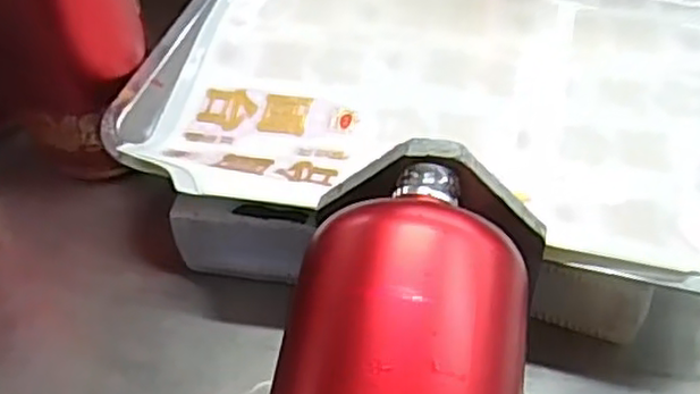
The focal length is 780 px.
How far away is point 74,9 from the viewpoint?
419 millimetres

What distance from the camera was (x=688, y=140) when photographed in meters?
0.409

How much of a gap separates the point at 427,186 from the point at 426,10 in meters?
0.234

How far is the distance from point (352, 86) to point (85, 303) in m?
0.192

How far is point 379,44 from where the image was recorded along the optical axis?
48.5 cm

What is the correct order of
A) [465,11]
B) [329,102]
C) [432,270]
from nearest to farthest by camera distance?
1. [432,270]
2. [329,102]
3. [465,11]

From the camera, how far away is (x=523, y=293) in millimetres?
273

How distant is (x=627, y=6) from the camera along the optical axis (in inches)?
19.51

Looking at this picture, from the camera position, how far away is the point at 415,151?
0.308 meters

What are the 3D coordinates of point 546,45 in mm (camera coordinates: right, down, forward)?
(120, -91, 474)

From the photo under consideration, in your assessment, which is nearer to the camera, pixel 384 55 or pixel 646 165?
pixel 646 165

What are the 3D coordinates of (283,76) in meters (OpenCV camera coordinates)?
(-0.038, -0.069, 0.466)

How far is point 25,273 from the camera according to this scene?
440mm

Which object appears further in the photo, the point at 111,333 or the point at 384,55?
the point at 384,55

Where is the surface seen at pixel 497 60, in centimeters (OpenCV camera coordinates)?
(8.9, -8.0, 46.8)

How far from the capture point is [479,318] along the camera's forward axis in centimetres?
26.2

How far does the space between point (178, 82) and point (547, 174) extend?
21.2 centimetres

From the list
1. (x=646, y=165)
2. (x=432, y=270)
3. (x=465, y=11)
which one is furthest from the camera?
(x=465, y=11)

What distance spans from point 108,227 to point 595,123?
286 millimetres

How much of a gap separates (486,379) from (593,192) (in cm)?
17.1

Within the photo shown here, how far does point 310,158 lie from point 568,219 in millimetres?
138

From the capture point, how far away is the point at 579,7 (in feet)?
1.629

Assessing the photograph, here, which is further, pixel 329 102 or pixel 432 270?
pixel 329 102
